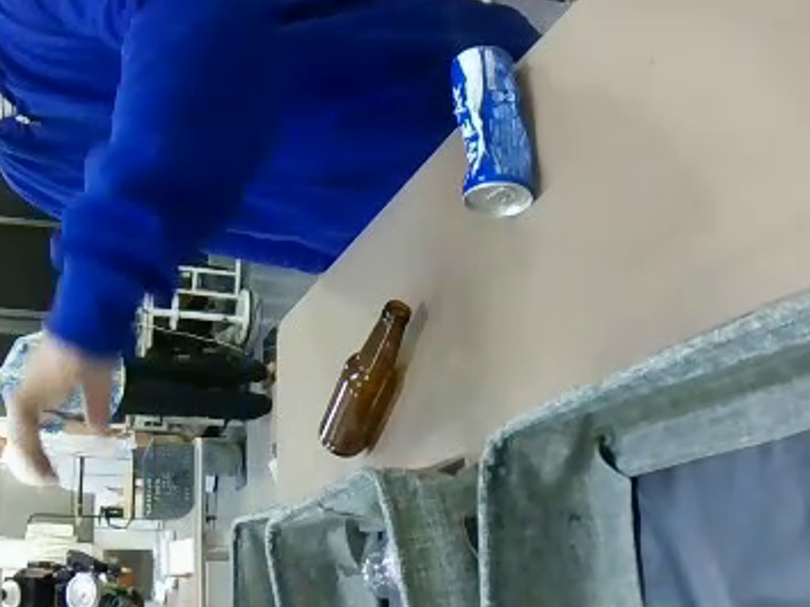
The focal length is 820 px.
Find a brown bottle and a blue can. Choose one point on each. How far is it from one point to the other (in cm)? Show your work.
Brown bottle: at (362, 395), depth ≈ 81.6 cm
Blue can: at (486, 81), depth ≈ 58.7 cm
Difference across the image ≈ 25.5 cm
Depth difference = 81.6 - 58.7 = 22.9 cm
Straight-line distance = √(difference across the image² + depth difference²) = √(25.5² + 22.9²) = 34.3 cm
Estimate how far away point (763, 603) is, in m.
0.363
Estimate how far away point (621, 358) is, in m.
0.491
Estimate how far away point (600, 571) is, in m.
0.475
